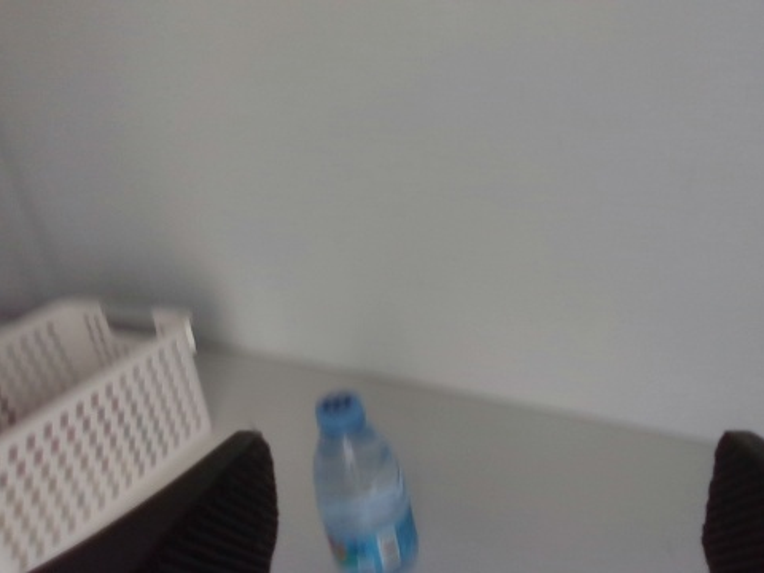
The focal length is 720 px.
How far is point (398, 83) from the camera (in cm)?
59.2
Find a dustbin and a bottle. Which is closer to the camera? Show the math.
Dustbin: at (66, 422), depth ≈ 56.4 cm
Bottle: at (365, 503), depth ≈ 47.2 cm
Comparison: 47.2 < 56.4
Closer to the camera: bottle
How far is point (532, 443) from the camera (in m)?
0.66
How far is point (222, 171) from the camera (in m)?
0.73
